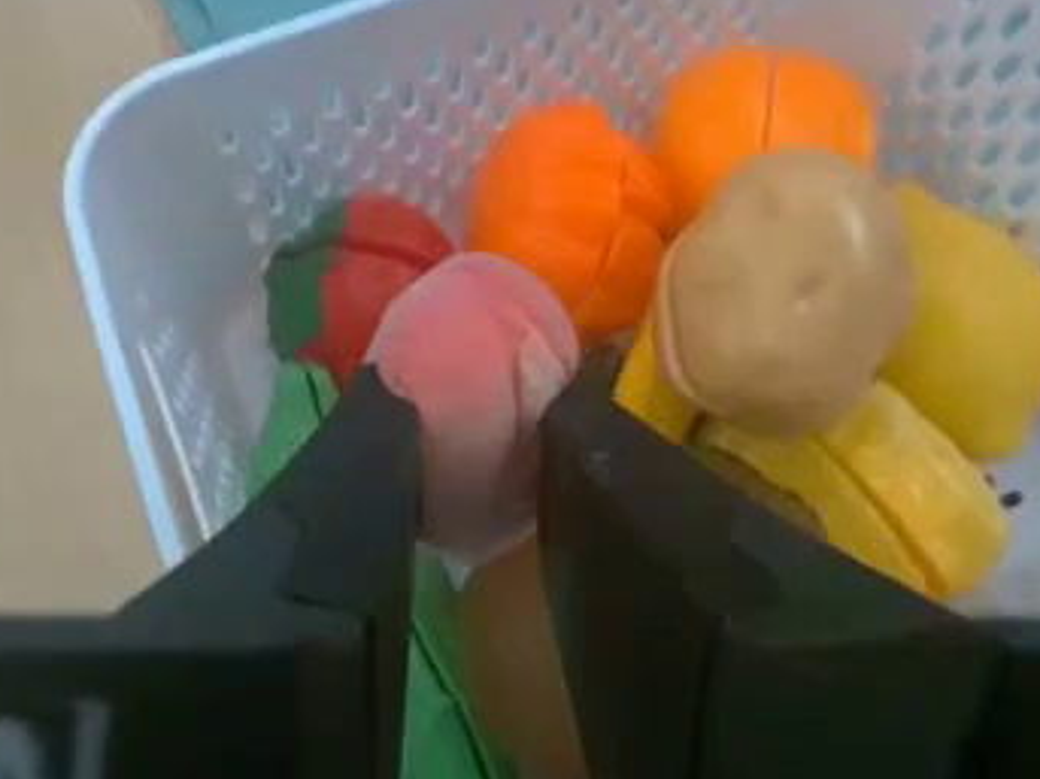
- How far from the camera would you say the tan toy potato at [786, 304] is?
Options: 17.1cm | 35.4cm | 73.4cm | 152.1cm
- 17.1cm
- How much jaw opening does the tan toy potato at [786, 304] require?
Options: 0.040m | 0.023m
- 0.040m
